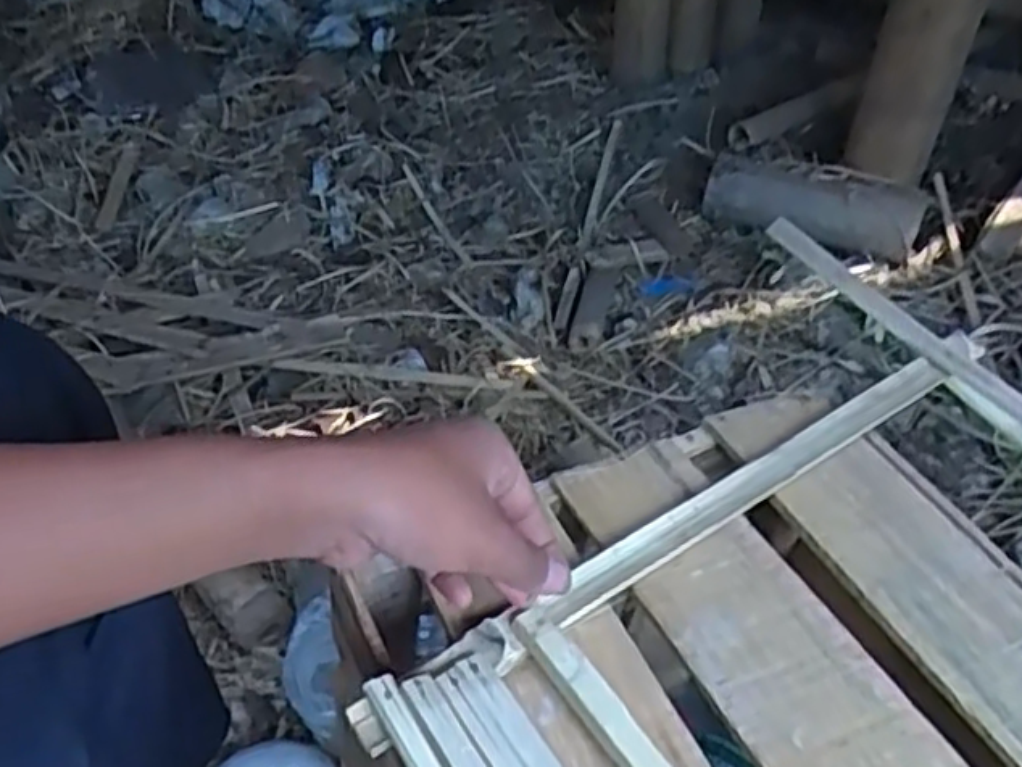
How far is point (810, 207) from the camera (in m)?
1.206
